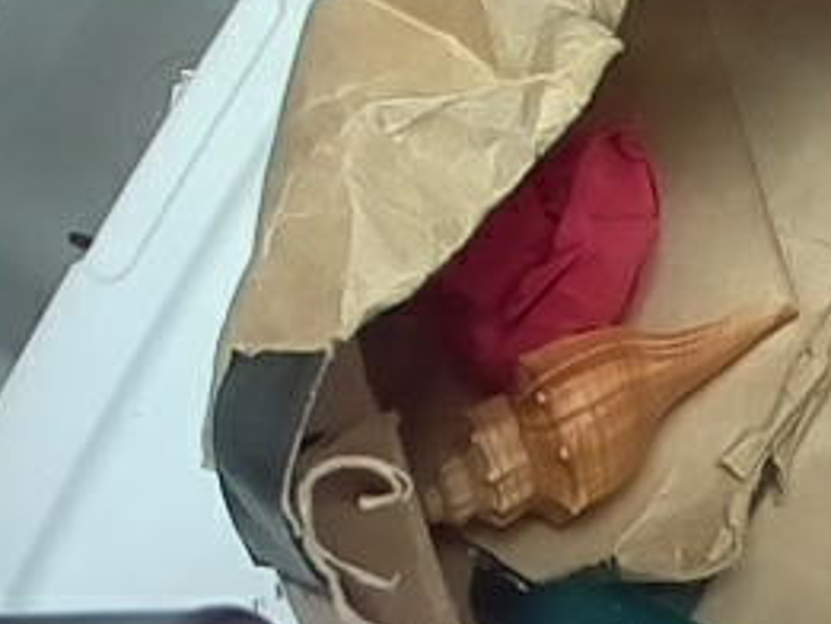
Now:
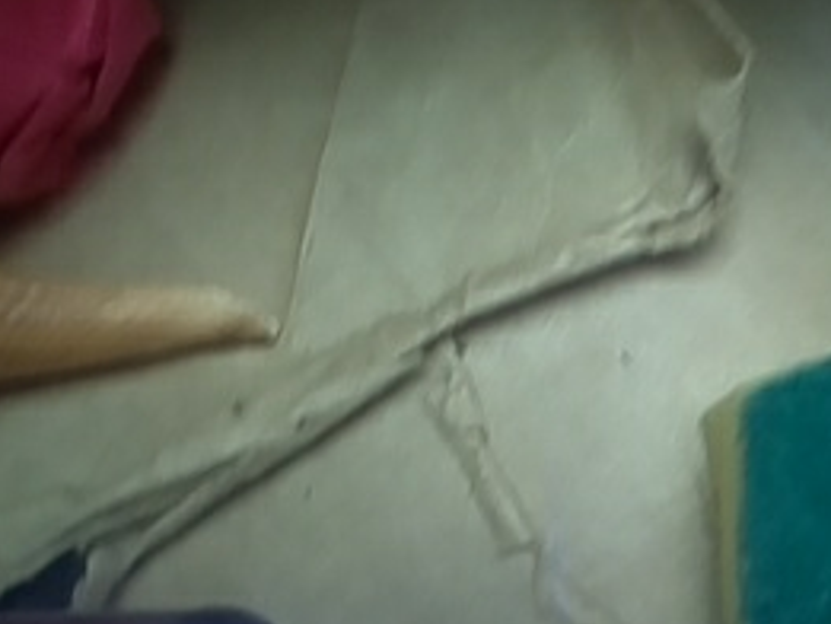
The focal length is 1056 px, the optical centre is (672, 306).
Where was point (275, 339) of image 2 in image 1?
[798, 311]
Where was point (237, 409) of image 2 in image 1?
[806, 353]
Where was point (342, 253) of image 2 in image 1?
[806, 253]
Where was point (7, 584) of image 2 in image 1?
[751, 486]
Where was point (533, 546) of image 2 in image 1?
out of view
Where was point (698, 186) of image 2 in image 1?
out of view
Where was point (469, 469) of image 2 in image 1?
out of view
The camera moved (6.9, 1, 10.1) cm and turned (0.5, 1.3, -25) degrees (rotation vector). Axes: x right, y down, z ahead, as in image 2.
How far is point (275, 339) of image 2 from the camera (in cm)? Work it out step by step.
Match in image 1: (798, 311)
Lens distortion: small
Corrected for the turn = (798, 311) rotated by (-0.5, -1.3, 25) degrees = (759, 367)
Disparity in x = 759 - 275 = 484 px
Pixels from centre = 759 - 672 = 87 px
Depth = (focal length * move right - pixels from centre * move ahead) / disparity = (1056 * 6.9 - 87 * 10.1) / 484 = (7286.4 - 878.7) / 484 = 6407.7 / 484 = 13.2 cm
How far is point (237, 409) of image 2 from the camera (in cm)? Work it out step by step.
Match in image 1: (806, 353)
Lens distortion: small
Corrected for the turn = (806, 353) rotated by (-0.5, -1.3, 25) degrees = (748, 409)
Disparity in x = 748 - 237 = 511 px
Pixels from centre = 748 - 672 = 76 px
Depth = (focal length * move right - pixels from centre * move ahead) / disparity = (1056 * 6.9 - 76 * 10.1) / 511 = (7286.4 - 767.6) / 511 = 6518.8 / 511 = 12.8 cm
